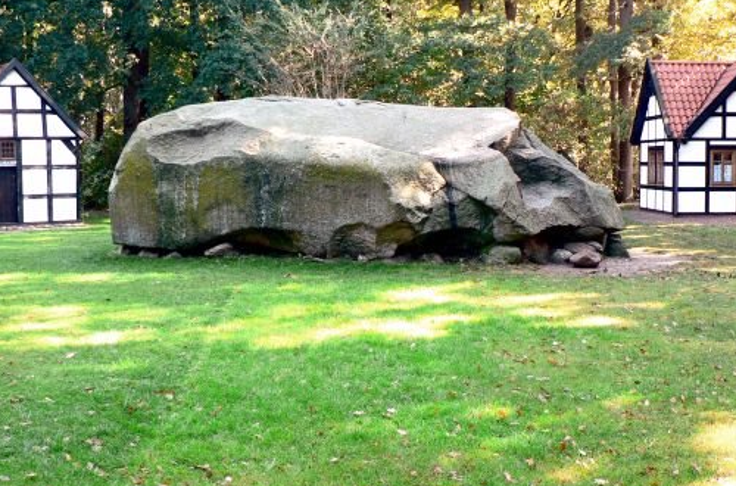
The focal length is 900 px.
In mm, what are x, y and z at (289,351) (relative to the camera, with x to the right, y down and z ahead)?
(-807, 1110, 9314)

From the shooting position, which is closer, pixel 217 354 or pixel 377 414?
pixel 377 414

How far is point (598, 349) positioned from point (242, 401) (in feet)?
12.7

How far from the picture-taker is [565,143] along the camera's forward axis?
34843 mm

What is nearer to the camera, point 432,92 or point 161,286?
point 161,286

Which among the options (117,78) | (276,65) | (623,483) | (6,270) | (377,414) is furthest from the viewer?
(117,78)

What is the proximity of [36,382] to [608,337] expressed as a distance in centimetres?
588

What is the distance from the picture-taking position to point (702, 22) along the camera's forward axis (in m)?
33.2

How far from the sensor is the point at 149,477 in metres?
6.10

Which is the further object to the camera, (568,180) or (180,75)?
(180,75)

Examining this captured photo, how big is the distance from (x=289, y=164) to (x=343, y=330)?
19.5ft

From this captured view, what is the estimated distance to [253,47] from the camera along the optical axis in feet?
102

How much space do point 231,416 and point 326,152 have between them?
8.75 m

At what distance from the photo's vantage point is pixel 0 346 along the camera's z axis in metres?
9.68

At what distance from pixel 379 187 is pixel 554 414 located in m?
8.31

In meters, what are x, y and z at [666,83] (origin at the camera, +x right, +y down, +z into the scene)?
(9.71, -5.20, 29.13)

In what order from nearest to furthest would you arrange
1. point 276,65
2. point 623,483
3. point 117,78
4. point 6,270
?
point 623,483 < point 6,270 < point 276,65 < point 117,78

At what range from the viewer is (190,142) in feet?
54.8

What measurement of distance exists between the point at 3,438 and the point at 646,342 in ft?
20.9

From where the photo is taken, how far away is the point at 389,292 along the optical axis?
1287 cm

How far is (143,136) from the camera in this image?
1684 centimetres

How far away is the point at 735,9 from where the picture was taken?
33469mm

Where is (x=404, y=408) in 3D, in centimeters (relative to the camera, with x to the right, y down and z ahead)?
(30, 136, 743)
